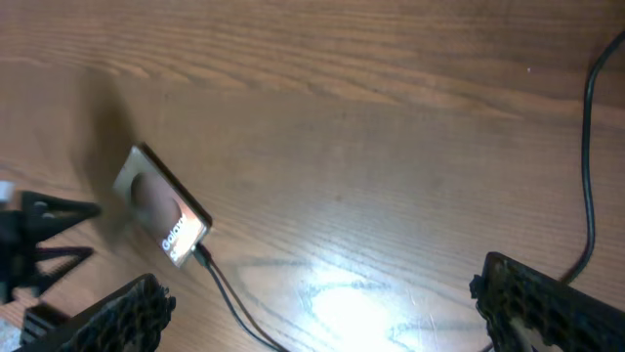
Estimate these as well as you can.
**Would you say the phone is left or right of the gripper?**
Left

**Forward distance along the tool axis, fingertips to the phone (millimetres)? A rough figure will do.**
About 284 mm

